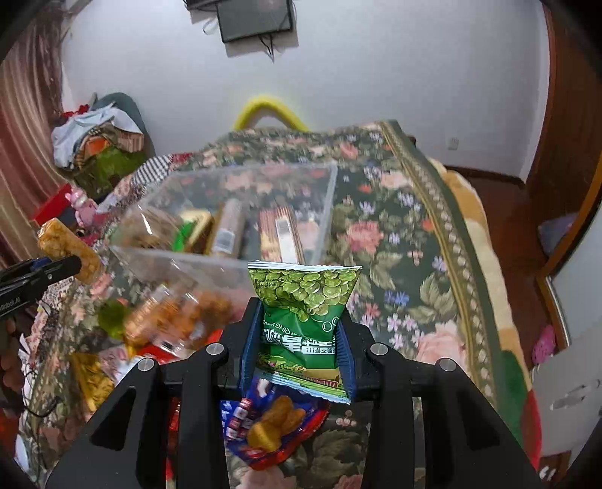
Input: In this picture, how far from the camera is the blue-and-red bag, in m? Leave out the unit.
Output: 0.116
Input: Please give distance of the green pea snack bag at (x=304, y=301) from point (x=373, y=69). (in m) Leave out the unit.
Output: 1.425
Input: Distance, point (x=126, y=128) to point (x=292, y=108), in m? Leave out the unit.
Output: 1.083
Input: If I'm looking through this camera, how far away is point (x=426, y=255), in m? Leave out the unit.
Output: 0.228
